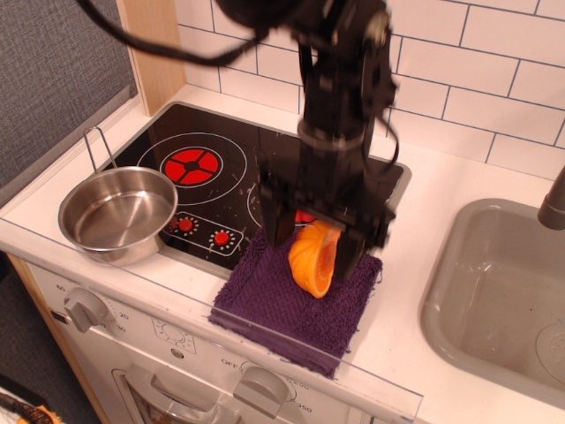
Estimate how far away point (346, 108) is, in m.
0.300
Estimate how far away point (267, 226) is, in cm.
38.9
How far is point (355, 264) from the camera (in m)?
0.360
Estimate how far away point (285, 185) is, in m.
0.379
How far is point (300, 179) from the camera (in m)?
0.348
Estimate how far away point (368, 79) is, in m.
0.286
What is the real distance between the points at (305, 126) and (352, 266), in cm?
10.2
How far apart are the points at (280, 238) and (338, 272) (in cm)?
5.4
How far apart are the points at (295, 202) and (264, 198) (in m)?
0.022
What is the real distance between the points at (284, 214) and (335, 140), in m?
0.093
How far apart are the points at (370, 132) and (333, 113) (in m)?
0.050
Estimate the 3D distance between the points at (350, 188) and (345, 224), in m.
0.024
